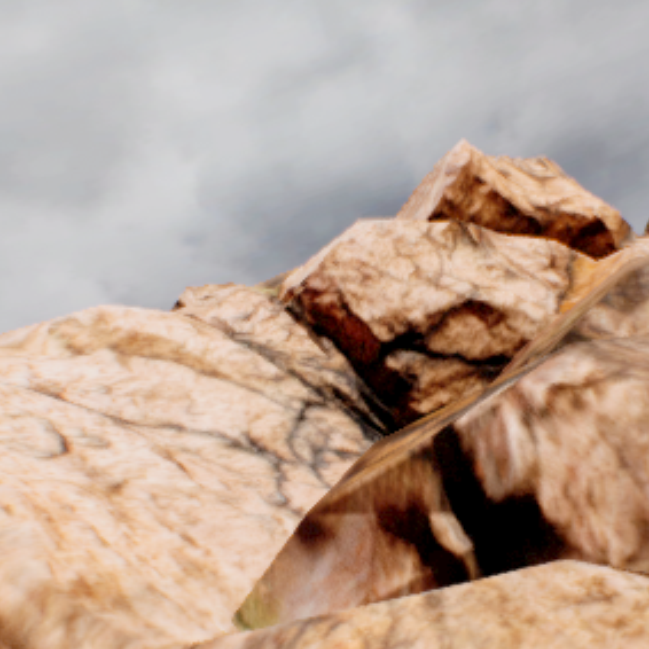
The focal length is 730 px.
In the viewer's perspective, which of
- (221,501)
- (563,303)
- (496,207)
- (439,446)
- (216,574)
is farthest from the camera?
(496,207)

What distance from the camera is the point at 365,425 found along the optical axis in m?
20.3

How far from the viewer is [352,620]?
739 cm

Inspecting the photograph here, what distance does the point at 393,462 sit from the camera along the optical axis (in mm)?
8677

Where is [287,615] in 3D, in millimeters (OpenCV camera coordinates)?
(-459, 3719, 8973)

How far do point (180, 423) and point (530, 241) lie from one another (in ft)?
40.1

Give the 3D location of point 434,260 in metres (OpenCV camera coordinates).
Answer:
(3.21, -1.73, 21.31)

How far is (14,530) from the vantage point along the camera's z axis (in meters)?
9.12

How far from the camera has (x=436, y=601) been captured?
750cm

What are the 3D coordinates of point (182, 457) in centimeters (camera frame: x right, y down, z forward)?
(-298, 289, 1552)

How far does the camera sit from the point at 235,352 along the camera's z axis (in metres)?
20.3

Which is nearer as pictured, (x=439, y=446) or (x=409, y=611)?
(x=409, y=611)

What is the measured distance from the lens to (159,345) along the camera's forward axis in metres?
19.2

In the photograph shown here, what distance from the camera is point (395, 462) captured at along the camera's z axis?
8.66 metres

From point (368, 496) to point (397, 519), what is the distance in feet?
1.67

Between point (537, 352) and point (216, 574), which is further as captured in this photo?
point (537, 352)

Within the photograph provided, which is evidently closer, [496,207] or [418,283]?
[418,283]

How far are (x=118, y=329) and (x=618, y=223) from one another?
56.3ft

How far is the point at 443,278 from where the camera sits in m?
20.8

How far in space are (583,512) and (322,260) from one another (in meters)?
16.5

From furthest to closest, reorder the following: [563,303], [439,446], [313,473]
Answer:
[563,303]
[313,473]
[439,446]

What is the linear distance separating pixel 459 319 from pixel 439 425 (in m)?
10.7

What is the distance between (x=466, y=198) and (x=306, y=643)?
19.6 metres
